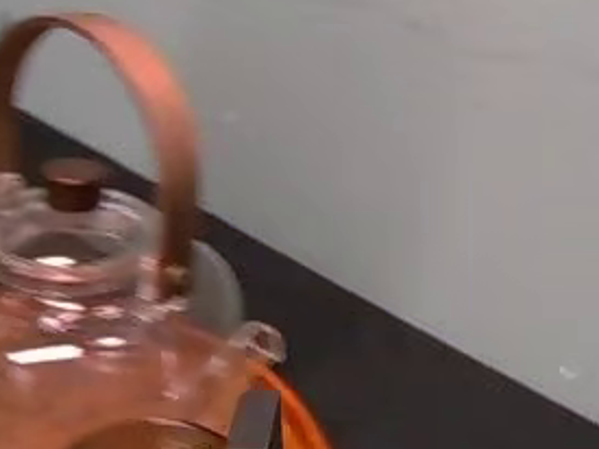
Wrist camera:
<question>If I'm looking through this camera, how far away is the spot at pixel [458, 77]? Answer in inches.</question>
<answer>18.6 in</answer>
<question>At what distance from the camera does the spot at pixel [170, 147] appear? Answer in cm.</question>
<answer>32.2 cm</answer>
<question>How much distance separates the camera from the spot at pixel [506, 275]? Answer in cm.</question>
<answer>47.8 cm</answer>
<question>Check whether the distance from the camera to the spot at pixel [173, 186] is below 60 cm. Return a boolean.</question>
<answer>true</answer>
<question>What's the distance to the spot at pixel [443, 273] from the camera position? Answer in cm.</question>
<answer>51.1 cm</answer>
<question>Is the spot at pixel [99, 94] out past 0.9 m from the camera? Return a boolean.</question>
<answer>false</answer>
